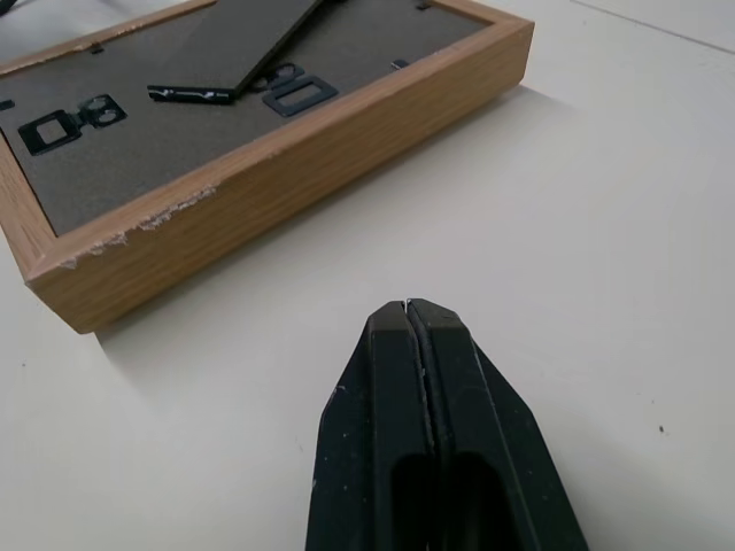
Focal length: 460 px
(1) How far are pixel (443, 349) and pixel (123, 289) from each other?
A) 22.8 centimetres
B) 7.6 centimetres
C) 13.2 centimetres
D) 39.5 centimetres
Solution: B
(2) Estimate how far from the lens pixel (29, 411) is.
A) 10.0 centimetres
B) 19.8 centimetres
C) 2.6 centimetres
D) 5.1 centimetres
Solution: A
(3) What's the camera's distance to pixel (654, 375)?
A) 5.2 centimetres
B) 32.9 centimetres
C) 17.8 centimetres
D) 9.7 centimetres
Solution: D
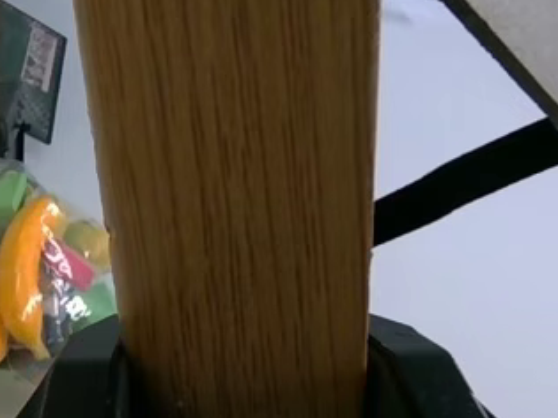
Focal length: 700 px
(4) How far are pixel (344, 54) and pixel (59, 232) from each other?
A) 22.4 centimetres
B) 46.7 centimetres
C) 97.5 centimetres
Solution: B
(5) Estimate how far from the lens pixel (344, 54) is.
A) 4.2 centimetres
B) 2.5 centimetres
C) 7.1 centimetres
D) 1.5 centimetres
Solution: C
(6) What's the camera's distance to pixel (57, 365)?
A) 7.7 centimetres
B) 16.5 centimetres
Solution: A
